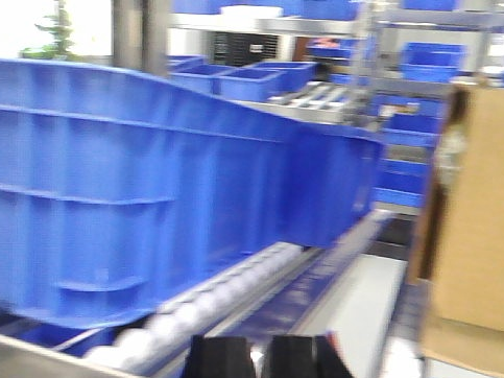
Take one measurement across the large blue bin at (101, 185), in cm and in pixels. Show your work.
True span ≈ 16.1 cm
Opposite edges: (88, 326), (113, 69)
Apparent span = sqrt((113 - 88)^2 + (326 - 69)^2) = 258 px
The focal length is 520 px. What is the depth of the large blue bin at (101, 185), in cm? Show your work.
Depth = focal length * true span / apparent span = 520 * 16.1 / 258 = 32.4 cm
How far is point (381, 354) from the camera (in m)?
0.405
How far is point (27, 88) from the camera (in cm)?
31.6
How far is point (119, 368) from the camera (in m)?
0.322
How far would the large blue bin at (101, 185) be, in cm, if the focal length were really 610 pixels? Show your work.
Depth = focal length * true span / apparent span = 610 * 16.1 / 258 = 38.1 cm
